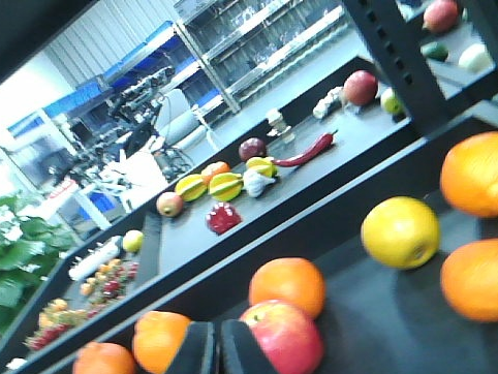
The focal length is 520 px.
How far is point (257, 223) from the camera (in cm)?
87.8
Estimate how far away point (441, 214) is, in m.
0.664
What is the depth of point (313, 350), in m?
0.547
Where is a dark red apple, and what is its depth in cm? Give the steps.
Position in the image: (288, 336)
Edge pixels: (263, 302), (313, 371)
Size in pixels = sqrt((313 - 263)^2 + (371 - 302)^2) = 85 px
Actual size: about 8.9 cm
Distance from the camera = focal length * actual size / size in pixels = 520 * 8.9 / 85 = 54.4 cm
